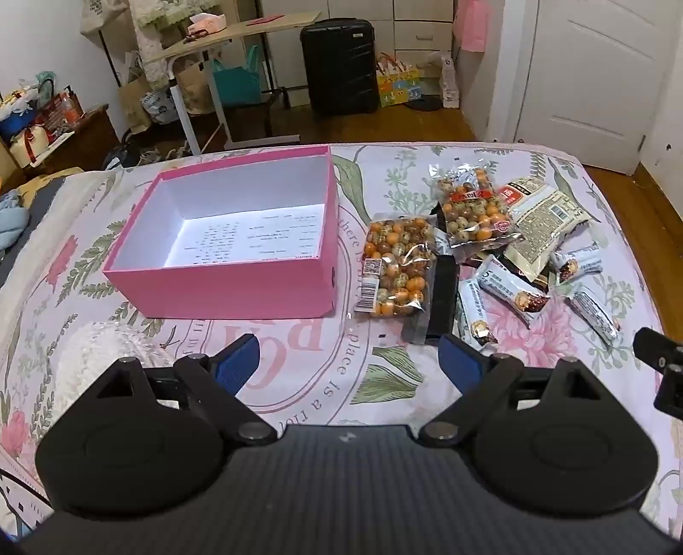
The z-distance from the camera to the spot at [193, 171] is 0.433 metres.
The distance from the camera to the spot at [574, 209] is 0.376 metres.
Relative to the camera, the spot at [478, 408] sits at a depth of 0.067 metres.
